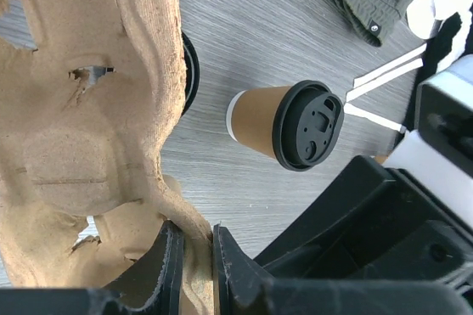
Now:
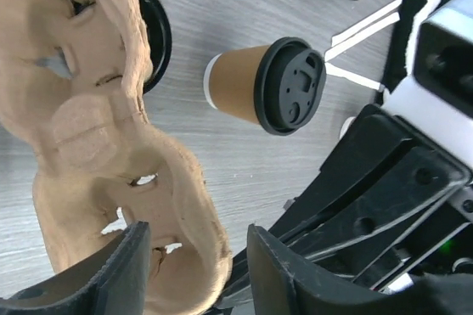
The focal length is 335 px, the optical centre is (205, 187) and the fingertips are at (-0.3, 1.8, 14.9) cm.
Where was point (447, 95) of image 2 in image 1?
[451, 153]
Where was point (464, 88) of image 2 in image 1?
[466, 149]
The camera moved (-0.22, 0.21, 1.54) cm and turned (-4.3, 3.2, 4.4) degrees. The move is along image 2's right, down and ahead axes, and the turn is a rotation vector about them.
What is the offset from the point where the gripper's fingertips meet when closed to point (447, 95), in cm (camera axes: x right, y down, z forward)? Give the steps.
Match in image 1: (451, 153)
Lens distortion: small
Corrected for the turn = (451, 153) rotated by (4.3, -3.2, -4.4) degrees = (422, 111)
Parallax in x = 422 - 447 = -25 px
Pixels from centre = 422 - 205 = 217 px
Depth = (focal length × move right - pixels from centre × move ahead) / parallax = (335 × (-0.22) - 217 × 1.54) / (-25) = (-73.7 - 334.18) / (-25) = -407.88 / (-25) = 16.3 cm
Right of the camera ≈ 12.0 cm
Down from the camera ≈ -4.6 cm
Offset = (right, down, depth) - fingertips = (12.0, -4.6, 16.3) - (-0.3, 1.8, 14.9) = (12.3, -6.4, 1.4) cm
Would the fingertips close on that exact spot? no
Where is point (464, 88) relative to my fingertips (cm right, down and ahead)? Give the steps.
Match in image 1: (466, 149)
Lens distortion: small
Corrected for the turn = (466, 149) rotated by (4.3, -3.2, -4.4) degrees = (436, 107)
Parallax in x = 436 - 464 = -28 px
Pixels from centre = 436 - 205 = 231 px
Depth = (focal length × move right - pixels from centre × move ahead) / parallax = (335 × (-0.22) - 231 × 1.54) / (-28) = (-73.7 - 355.74) / (-28) = -429.44 / (-28) = 15.3 cm
Right of the camera ≈ 12.0 cm
Down from the camera ≈ -4.6 cm
Offset = (right, down, depth) - fingertips = (12.0, -4.6, 15.3) - (-0.3, 1.8, 14.9) = (12.3, -6.4, 0.4) cm
Would the fingertips close on that exact spot? no
